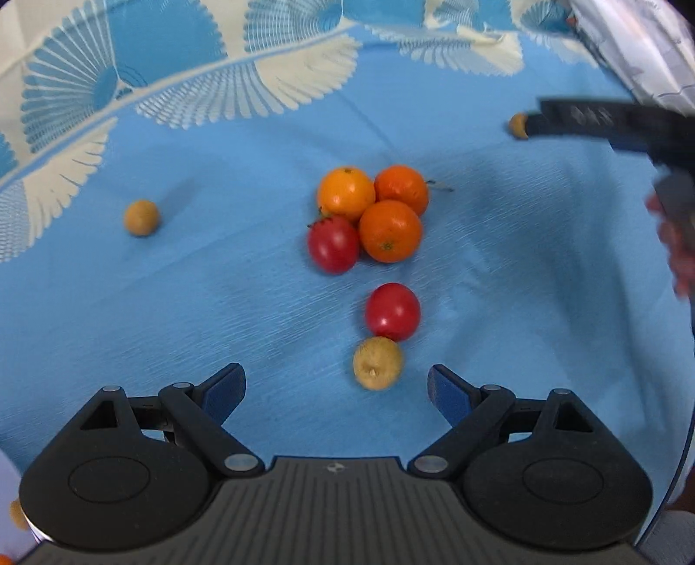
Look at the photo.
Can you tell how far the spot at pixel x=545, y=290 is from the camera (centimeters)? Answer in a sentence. The distance from the camera to the spot at pixel x=545, y=290 is 18 centimeters.
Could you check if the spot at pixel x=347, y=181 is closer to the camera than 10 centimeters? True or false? false
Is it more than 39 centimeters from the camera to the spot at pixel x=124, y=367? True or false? false
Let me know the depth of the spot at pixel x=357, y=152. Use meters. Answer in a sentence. Looking through the camera, the spot at pixel x=357, y=152 is about 0.23 meters away.
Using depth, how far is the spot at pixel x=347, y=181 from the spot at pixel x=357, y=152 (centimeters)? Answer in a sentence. The distance of the spot at pixel x=347, y=181 from the spot at pixel x=357, y=152 is about 6 centimeters.
